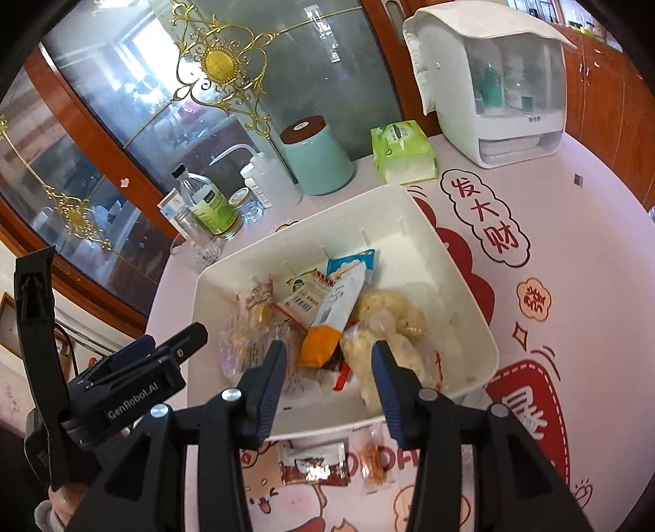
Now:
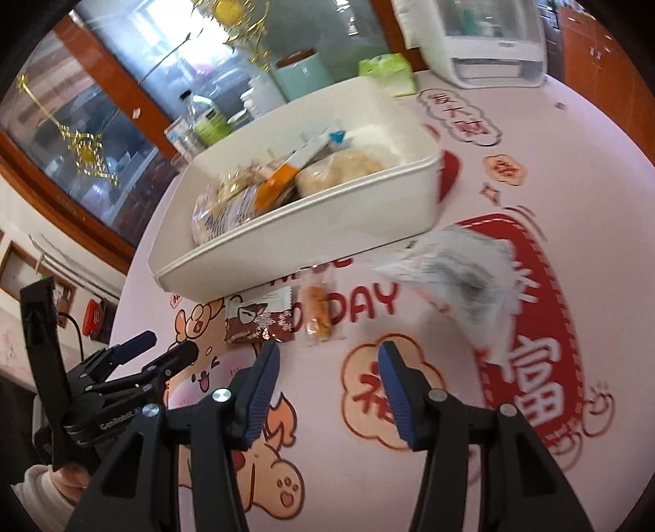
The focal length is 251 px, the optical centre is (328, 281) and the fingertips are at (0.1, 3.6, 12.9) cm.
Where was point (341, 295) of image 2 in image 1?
[389, 448]
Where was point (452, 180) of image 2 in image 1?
[488, 321]
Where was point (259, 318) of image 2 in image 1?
[317, 470]
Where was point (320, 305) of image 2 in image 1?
[373, 461]
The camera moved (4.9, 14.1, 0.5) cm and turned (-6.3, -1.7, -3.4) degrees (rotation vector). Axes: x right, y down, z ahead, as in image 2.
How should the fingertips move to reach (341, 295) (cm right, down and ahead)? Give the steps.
Same point in image 1: (389, 448)
Lens distortion: too large to triangulate
Estimated depth ≈ 22.5 cm
Right of the camera = (x - centre x) × depth / focal length = (341 - 328) × 22.5 / 251 = 1.2 cm
Down from the camera = (y - centre y) × depth / focal length = (295 - 281) × 22.5 / 251 = 1.3 cm
Offset = (right, down, depth) - fingertips = (1.2, 1.3, 22.5) - (0.1, 3.6, 12.9) = (1.1, -2.3, 9.6) cm
If I closed now, would that point be between the fingertips? no
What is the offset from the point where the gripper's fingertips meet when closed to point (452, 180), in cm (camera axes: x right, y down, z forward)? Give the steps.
Same point in image 1: (488, 321)
Lens distortion: too large to triangulate
Estimated depth ≈ 23.5 cm
Right of the camera ≈ 13.7 cm
Down from the camera ≈ -11.1 cm
Offset = (right, down, depth) - fingertips = (13.7, -11.1, 23.5) - (0.1, 3.6, 12.9) = (13.6, -14.7, 10.6) cm
If I closed now, would that point be between the fingertips? no
